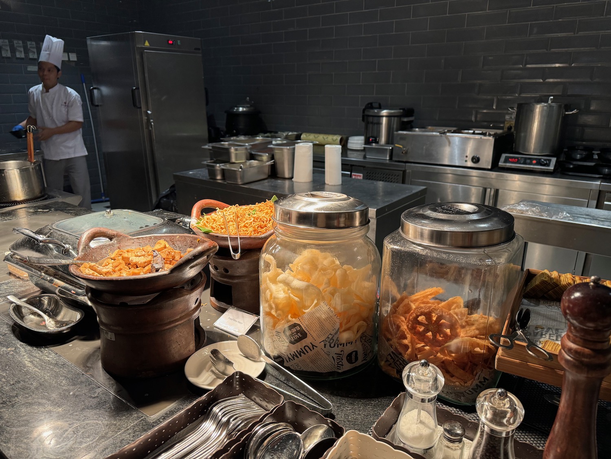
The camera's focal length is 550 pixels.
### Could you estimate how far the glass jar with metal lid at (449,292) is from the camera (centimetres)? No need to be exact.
approx. 86 cm

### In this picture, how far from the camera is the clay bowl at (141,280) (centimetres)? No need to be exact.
approx. 85 cm

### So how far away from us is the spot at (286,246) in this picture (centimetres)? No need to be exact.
approx. 94 cm

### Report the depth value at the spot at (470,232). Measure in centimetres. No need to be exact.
approx. 81 cm

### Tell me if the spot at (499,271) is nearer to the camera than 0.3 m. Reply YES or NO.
NO

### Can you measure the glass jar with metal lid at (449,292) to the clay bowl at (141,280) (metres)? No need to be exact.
approx. 0.48 m

